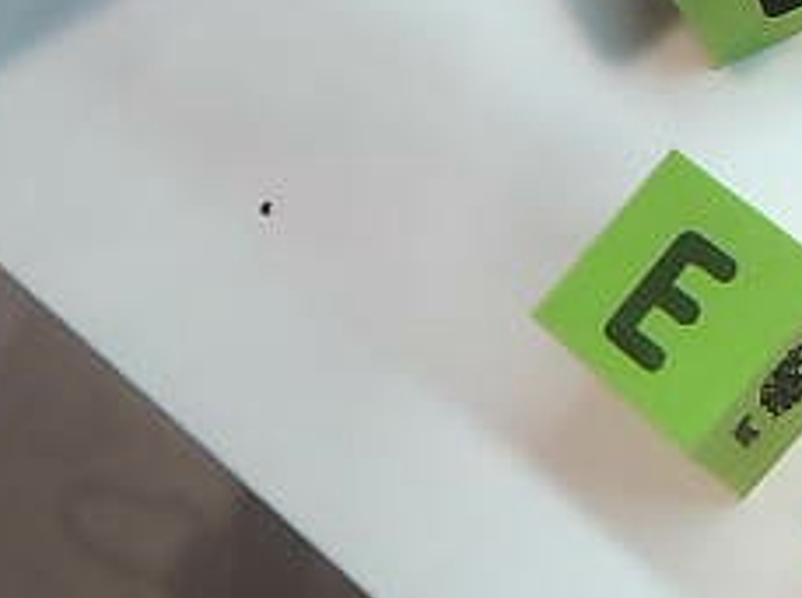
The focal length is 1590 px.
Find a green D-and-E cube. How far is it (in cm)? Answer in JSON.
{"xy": [695, 305], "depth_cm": 34.3}
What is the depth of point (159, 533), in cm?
134.9
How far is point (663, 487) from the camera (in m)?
0.39
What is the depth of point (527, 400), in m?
0.41
